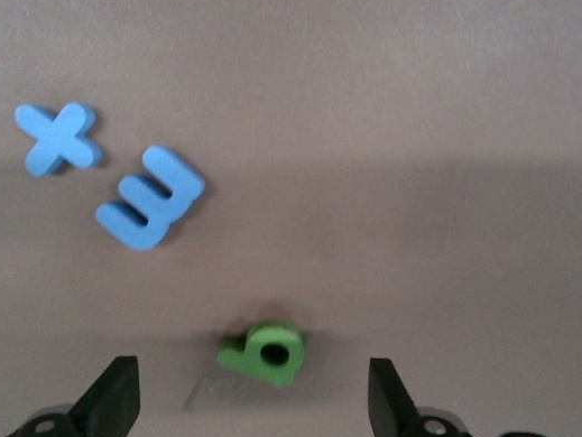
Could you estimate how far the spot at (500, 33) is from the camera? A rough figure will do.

~154 mm.

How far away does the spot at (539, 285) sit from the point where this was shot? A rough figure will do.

~178 mm.

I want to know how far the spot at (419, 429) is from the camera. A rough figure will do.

~107 mm.

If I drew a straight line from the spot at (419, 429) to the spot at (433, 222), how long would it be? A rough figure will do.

~83 mm.

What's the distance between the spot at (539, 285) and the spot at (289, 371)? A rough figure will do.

~107 mm.

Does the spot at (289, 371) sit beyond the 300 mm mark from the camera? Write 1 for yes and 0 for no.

0

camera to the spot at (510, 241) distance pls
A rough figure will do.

~173 mm.

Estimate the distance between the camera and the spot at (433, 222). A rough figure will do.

~169 mm.

